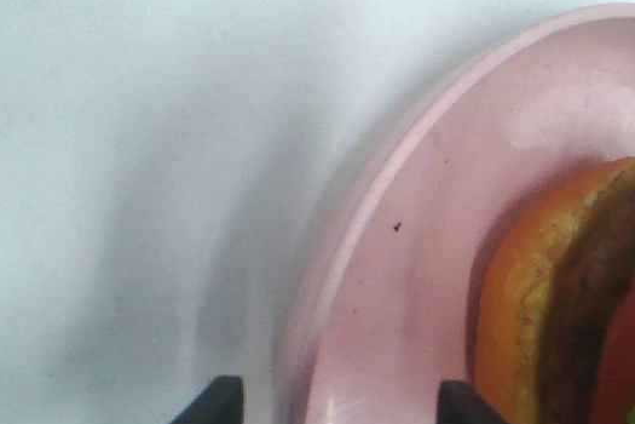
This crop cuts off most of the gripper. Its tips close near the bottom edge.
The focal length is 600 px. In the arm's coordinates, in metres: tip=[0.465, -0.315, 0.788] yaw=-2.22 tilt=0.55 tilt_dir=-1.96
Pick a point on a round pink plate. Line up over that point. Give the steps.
Round pink plate: at (382, 361)
Spot straight below the gripper: (299, 383)
Gap right in the picture: about 0.024 m
Gap up in the picture: about 0.000 m
Picture right, in the arm's axes = (cos(yaw), sin(yaw)) = (cos(-2.22), sin(-2.22)) = (-0.605, -0.797)
Picture up, in the arm's axes = (-sin(yaw), cos(yaw)) = (0.797, -0.605)
Move = gap right * picture right + gap up * picture up = 0.024 * (-0.605, -0.797) + 0.000 * (0.797, -0.605) = (-0.015, -0.019) m
Target = tip + move = (0.465, -0.315) + (-0.015, -0.019) = (0.450, -0.334) m
Distance to move = sqrt((-0.015)^2 + (-0.019)^2) = 0.024 m
Lined up already (within 0.02 m)? 0.024 >= 0.02, so no
